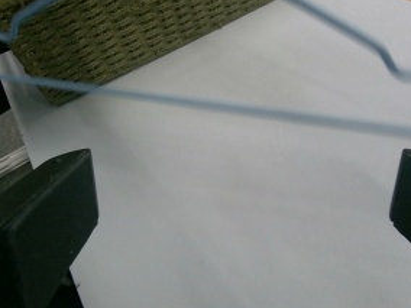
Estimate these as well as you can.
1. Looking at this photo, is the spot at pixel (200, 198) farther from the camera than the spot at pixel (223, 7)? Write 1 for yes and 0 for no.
0
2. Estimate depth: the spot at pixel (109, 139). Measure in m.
~0.337 m
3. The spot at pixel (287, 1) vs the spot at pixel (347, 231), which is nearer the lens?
the spot at pixel (347, 231)
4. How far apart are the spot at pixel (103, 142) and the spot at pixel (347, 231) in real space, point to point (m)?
~0.249 m
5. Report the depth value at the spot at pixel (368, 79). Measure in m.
~0.329 m
